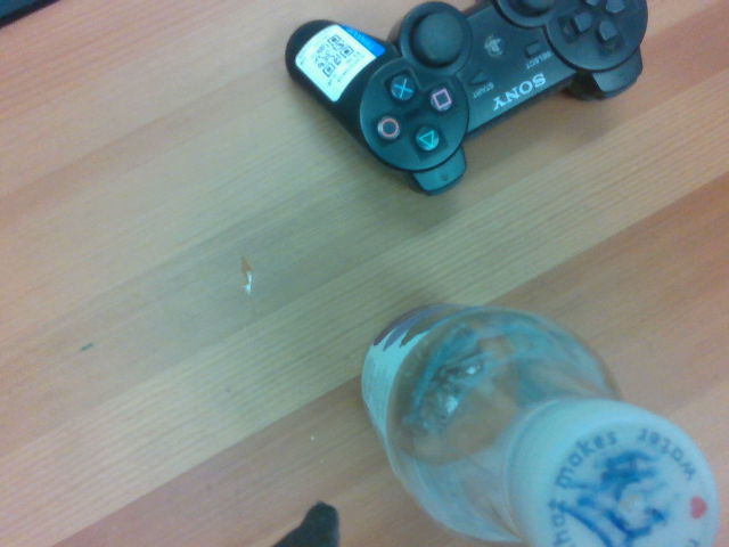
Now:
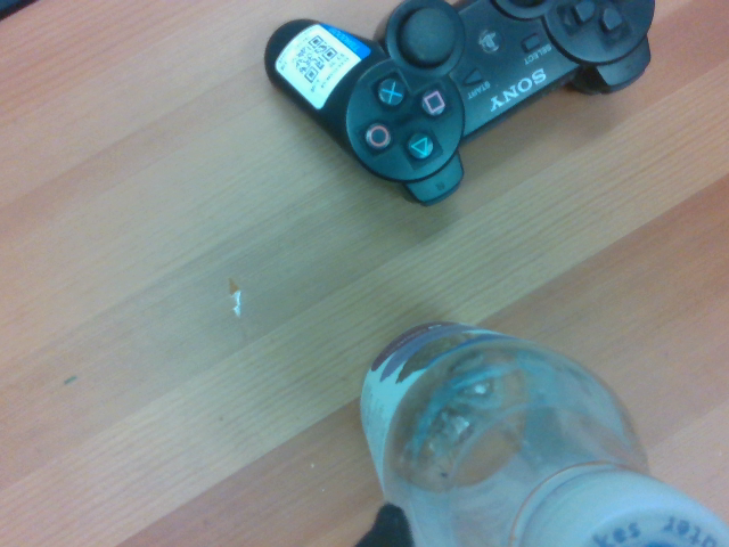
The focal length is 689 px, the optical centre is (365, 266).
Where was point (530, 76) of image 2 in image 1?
[531, 80]
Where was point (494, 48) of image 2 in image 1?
[499, 52]
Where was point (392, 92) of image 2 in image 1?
[403, 88]
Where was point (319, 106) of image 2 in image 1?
[335, 99]
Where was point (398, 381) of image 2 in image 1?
[401, 345]
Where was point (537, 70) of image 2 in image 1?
[537, 74]
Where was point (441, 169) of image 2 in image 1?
[446, 161]
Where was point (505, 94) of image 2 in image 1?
[507, 94]
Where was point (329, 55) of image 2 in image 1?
[346, 52]
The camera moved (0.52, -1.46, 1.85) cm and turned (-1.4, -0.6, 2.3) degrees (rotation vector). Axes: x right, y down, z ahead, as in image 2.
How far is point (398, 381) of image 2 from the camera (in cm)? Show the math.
In image 1: (401, 345)
Lens distortion: small
Without the rotation = (401, 345) rotated by (1.4, 0.6, -2.3) degrees = (411, 326)
Parallax in y = 326 - 381 = -55 px
Pixels from centre = 326 - 266 = 60 px
Depth = (focal length × move down - pixels from centre × move ahead) / parallax = (689 × (-1.46) - 60 × 1.85) / (-55) = (-1005.94 - 111) / (-55) = -1116.94 / (-55) = 20.3 cm
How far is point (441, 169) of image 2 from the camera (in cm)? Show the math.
In image 1: (446, 161)
Lens distortion: small
Without the rotation = (446, 161) rotated by (1.4, 0.6, -2.3) degrees = (449, 140)
Parallax in y = 140 - 169 = -29 px
Pixels from centre = 140 - 266 = -126 px
Depth = (focal length × move down - pixels from centre × move ahead) / parallax = (689 × (-1.46) - (-126) × 1.85) / (-29) = (-1005.94 - (-233.1)) / (-29) = -772.84 / (-29) = 26.6 cm
